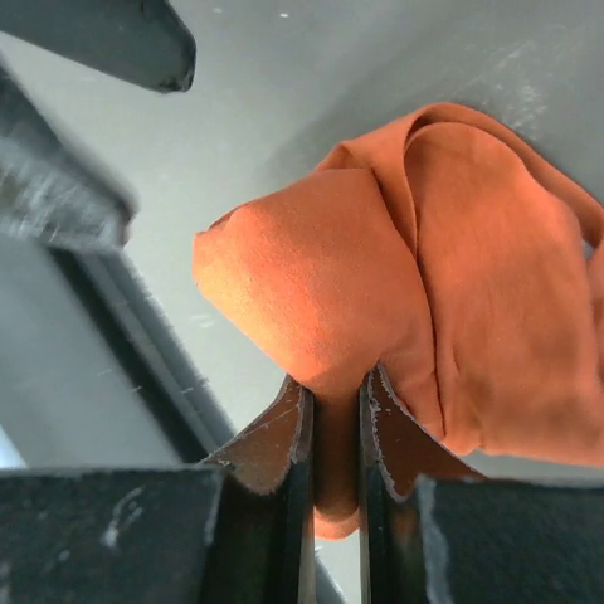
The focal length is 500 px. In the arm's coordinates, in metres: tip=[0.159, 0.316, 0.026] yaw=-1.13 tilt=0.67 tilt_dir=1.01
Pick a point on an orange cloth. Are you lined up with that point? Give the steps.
Orange cloth: pixel (425, 252)
Where the gripper would land if lowered vertically: (361, 354)
Offset right in the image ≈ 0.022 m
Offset up in the image ≈ 0.038 m
Image right, in the arm's axes = (cos(yaw), sin(yaw)) = (cos(-1.13), sin(-1.13)) = (0.427, -0.904)
Image up, in the arm's axes = (-sin(yaw), cos(yaw)) = (0.904, 0.427)
Move = offset right · image right + offset up · image up = 0.022 · (0.427, -0.904) + 0.038 · (0.904, 0.427) = (0.044, -0.004) m
New position = tip + move = (0.159, 0.316) + (0.044, -0.004) = (0.203, 0.312) m
Distance to move = √(0.044² + (-0.004)²) = 0.044 m
Lined up (within 0.02 m)? 0.044 ≥ 0.02, so no
